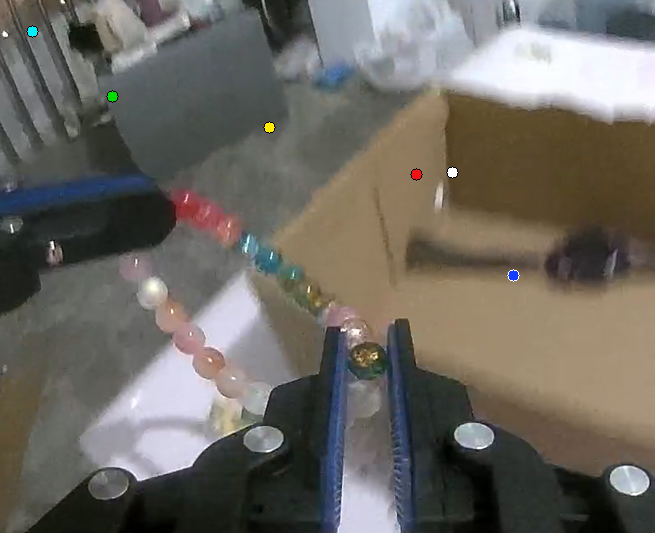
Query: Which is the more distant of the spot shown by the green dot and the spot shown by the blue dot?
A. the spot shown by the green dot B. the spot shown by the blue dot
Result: A
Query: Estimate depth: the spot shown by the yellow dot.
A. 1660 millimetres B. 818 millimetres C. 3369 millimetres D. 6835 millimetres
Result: A
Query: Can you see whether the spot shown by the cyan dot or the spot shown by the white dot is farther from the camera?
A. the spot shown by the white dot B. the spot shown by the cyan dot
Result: B
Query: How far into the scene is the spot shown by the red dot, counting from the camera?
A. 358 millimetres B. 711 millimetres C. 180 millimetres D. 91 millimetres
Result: A
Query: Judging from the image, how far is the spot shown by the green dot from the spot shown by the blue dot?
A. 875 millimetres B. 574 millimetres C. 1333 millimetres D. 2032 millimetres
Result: C
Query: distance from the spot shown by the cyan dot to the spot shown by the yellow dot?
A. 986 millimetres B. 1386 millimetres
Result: B
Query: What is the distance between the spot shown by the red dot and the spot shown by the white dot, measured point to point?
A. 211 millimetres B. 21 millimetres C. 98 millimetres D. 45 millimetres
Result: D
